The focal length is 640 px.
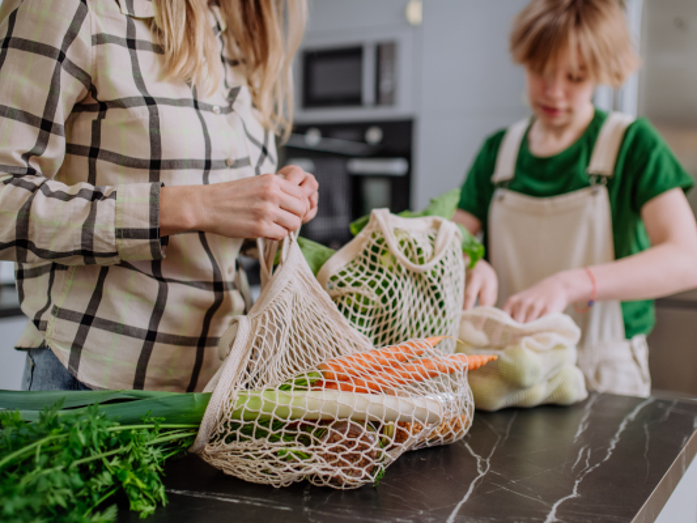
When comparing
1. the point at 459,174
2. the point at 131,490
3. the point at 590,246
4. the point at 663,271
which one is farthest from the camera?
the point at 459,174

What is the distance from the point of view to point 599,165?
141 cm

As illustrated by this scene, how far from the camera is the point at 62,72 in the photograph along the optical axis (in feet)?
2.20

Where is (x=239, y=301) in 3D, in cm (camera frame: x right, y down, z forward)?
(-15, 5, 86)

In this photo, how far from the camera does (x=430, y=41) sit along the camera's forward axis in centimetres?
282

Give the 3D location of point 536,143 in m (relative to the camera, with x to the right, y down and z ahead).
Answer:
(0.45, -0.28, 1.53)

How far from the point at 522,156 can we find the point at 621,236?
11.5 inches

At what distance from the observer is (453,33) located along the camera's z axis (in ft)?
9.10

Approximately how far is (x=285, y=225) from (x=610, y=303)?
976 millimetres

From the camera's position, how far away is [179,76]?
30.0 inches

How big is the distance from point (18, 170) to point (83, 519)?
1.22ft

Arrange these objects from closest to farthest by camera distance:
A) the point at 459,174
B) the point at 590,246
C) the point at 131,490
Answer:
the point at 131,490
the point at 590,246
the point at 459,174

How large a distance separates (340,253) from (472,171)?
0.94 meters

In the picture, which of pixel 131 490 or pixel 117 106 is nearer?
pixel 131 490

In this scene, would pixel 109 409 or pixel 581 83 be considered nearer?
pixel 109 409

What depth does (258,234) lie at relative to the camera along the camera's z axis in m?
0.67

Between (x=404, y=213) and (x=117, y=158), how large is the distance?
39 cm

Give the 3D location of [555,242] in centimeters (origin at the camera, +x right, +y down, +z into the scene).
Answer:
(49, -5, 154)

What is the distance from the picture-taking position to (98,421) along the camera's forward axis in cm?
53

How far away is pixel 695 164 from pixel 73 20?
2010 mm

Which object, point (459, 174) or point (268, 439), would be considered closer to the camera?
point (268, 439)

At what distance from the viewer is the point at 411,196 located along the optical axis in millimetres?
2906

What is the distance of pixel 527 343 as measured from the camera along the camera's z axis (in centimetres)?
88
